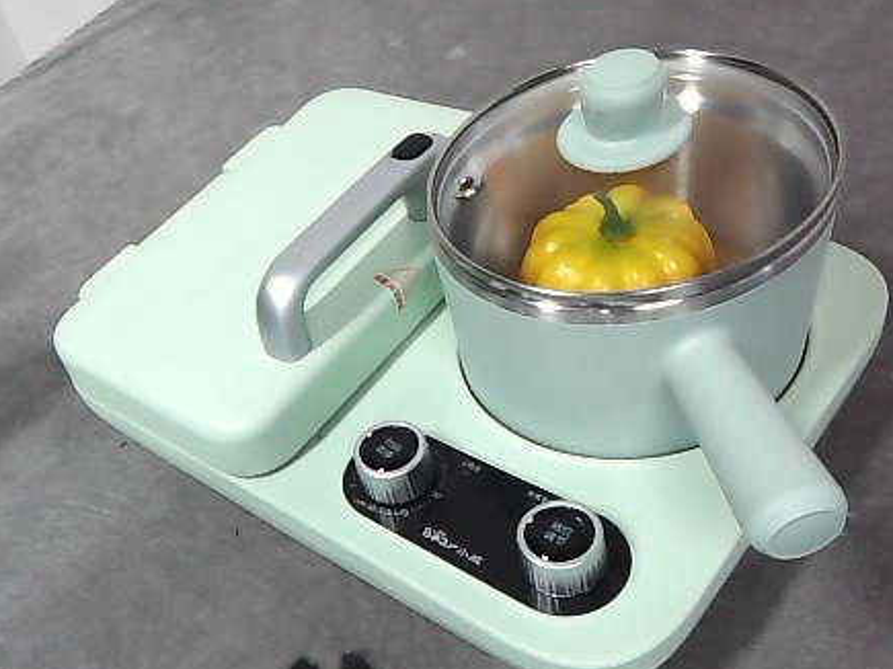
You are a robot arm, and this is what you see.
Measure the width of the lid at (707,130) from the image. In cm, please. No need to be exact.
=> That'd be about 10 cm.
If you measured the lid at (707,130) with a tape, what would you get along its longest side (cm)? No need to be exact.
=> It measures roughly 15 cm.
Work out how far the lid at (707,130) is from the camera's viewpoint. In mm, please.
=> Maybe 379 mm.
